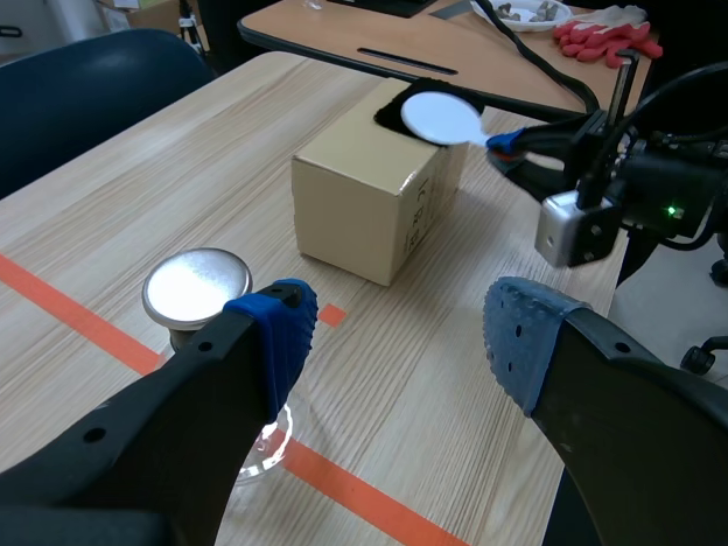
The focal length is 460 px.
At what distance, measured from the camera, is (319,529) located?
0.915ft

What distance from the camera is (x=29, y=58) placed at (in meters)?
0.548

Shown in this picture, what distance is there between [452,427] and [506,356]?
216 mm

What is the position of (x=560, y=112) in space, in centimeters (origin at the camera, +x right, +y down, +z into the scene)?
(26.9, -22.0, 62.7)

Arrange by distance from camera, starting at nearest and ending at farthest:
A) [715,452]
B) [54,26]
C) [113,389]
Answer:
[715,452]
[113,389]
[54,26]

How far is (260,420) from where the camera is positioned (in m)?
0.116

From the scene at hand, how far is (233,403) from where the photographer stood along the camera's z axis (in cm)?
10.1

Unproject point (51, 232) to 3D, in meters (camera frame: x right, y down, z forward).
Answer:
(-0.308, -0.040, 0.449)

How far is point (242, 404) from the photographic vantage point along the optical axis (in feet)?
0.343

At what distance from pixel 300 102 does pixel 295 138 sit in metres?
0.092

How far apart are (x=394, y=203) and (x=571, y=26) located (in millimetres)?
667

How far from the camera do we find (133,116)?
603 mm

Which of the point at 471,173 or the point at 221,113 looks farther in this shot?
the point at 221,113

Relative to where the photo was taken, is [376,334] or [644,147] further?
[376,334]

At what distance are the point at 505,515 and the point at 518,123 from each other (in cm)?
49.7

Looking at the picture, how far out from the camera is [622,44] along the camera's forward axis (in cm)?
73.8

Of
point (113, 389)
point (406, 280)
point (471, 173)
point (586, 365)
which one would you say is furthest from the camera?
point (471, 173)

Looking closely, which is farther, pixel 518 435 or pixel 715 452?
pixel 518 435

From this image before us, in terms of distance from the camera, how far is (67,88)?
1.849 ft

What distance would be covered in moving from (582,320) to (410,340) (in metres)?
0.277

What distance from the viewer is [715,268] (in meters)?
1.394

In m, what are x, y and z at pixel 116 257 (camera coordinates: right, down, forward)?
(-0.233, -0.015, 0.429)

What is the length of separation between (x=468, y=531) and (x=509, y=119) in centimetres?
51.6
